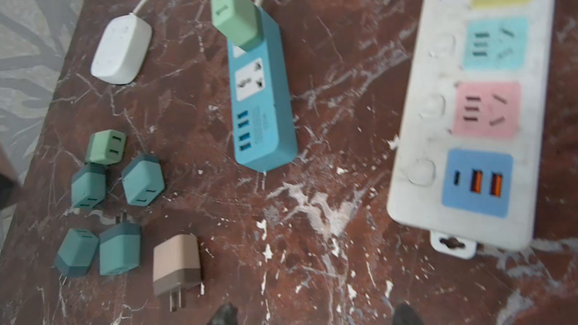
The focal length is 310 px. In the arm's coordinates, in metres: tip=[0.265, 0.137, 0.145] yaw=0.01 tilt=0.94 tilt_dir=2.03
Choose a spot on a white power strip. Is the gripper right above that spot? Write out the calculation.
White power strip: pixel (494, 57)
Going straight down, the gripper lands at: (413, 286)
Gap right in the image ≈ 0.072 m
Gap up in the image ≈ 0.127 m
Image right, in the arm's axes = (cos(yaw), sin(yaw)) = (cos(0.01), sin(0.01)) = (1.000, 0.010)
Image up, in the arm's axes = (-sin(yaw), cos(yaw)) = (-0.010, 1.000)
Move = gap right * image right + gap up * image up = 0.072 * (1.000, 0.010) + 0.127 * (-0.010, 1.000) = (0.071, 0.128) m
Goal = tip + move = (0.265, 0.137) + (0.071, 0.128) = (0.336, 0.265) m
Length of the move = sqrt(0.071^2 + 0.128^2) = 0.146 m
Lined up (within 0.02 m)? 0.146 >= 0.02, so no
